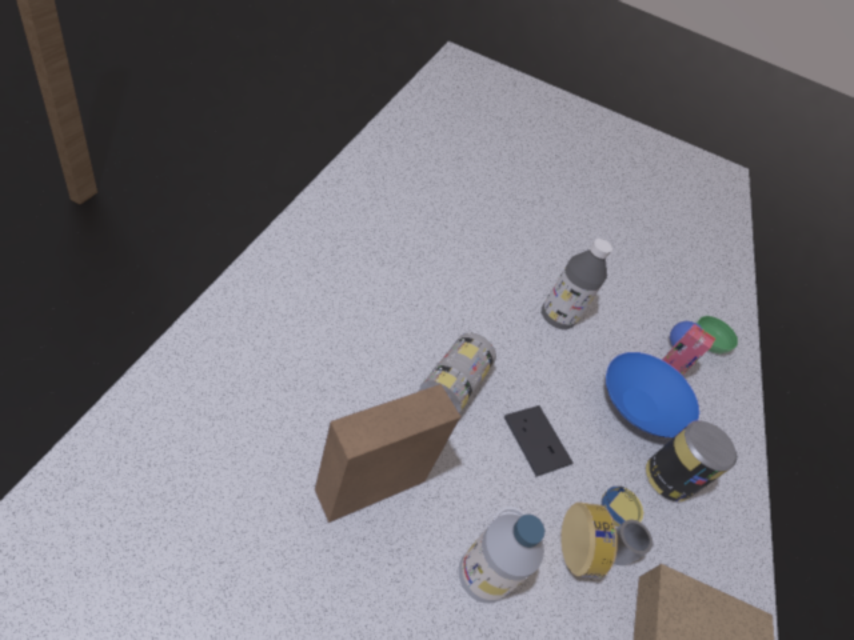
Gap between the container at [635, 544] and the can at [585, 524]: 0.025 m
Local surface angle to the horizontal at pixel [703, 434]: 0°
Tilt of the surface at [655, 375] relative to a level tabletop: 37°
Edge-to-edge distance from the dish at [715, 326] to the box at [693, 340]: 0.092 m
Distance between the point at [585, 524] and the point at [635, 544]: 0.113 m
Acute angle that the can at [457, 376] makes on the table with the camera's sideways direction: 59°
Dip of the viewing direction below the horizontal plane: 47°
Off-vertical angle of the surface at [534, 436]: 90°
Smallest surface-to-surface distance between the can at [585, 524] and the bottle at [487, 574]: 0.071 m
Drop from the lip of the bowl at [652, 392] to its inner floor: 0.038 m
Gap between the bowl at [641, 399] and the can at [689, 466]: 0.010 m
